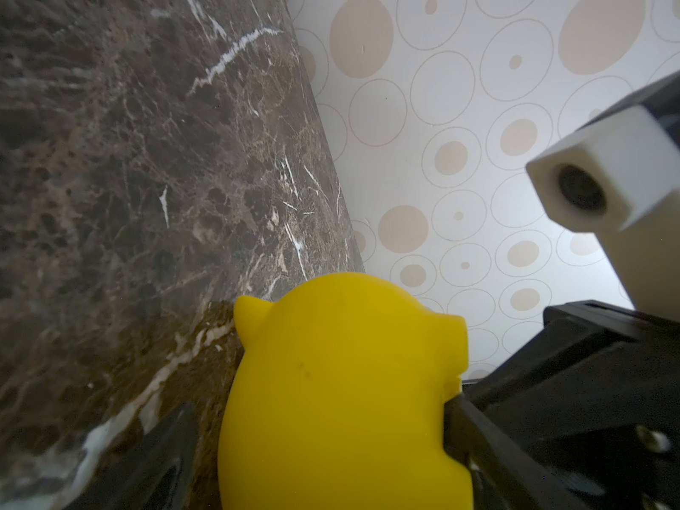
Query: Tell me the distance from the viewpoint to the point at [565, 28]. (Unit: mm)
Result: I'd estimate 454 millimeters.
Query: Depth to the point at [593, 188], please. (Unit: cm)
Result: Its depth is about 10.9 centimeters.
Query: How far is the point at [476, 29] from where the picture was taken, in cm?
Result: Close to 46.2 centimeters.
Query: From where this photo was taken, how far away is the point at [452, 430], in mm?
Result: That's 95 millimeters.
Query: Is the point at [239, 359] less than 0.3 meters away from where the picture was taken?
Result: yes
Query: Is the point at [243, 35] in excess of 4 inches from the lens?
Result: yes
